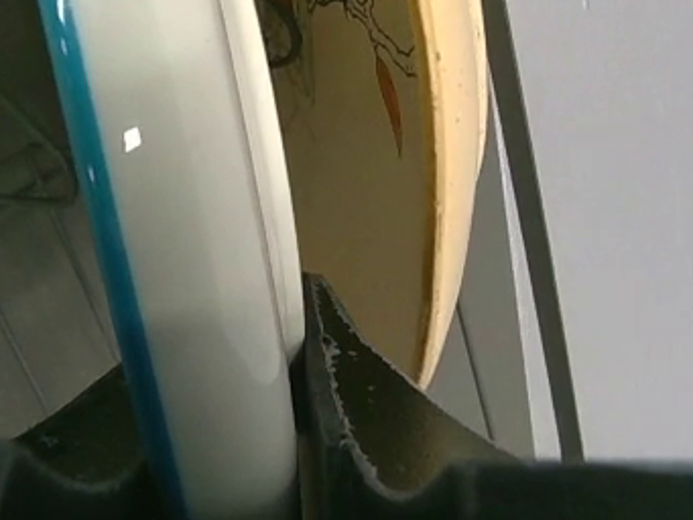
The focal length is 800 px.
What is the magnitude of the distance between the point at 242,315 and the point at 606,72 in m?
0.43

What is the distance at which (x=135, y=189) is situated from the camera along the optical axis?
68 millimetres

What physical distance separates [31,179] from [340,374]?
7.39 inches

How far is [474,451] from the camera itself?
0.08m

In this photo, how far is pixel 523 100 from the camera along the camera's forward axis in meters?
0.50

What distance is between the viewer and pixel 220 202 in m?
0.07

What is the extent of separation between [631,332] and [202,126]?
19.44 inches

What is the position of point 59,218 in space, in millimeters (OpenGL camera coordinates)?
(-97, 14, -262)

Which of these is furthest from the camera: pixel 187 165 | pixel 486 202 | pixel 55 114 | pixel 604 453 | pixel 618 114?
pixel 604 453

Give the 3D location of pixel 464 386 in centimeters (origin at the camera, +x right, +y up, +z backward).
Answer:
(7.1, -7.7, -50.6)

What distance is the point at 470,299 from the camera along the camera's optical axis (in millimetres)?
502

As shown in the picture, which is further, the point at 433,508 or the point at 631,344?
the point at 631,344

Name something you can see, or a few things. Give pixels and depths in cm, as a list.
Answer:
- white plate (181,202): 7.0 cm

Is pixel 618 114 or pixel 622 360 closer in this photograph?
pixel 618 114

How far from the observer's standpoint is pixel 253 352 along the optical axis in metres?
0.08

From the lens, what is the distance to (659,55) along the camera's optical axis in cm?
43.6

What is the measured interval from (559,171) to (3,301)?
356 mm

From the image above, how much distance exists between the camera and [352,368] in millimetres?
101
